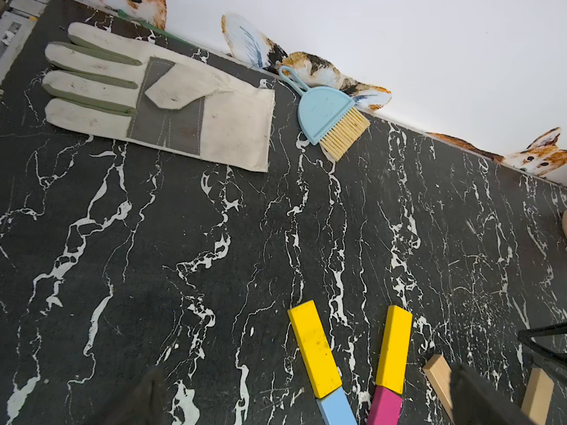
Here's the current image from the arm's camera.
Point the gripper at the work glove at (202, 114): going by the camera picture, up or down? Up.
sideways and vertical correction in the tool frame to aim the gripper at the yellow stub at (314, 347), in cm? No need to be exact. 1 cm right / 17 cm down.
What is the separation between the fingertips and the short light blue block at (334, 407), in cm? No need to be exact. Roughly 25 cm.
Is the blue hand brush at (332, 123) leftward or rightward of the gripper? Right.
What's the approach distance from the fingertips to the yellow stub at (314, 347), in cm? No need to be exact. Roughly 16 cm.
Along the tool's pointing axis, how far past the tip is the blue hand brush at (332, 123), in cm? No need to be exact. Roughly 39 cm.
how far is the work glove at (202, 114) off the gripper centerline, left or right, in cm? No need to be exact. 14 cm left.
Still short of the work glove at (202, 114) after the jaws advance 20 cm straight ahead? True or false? True.
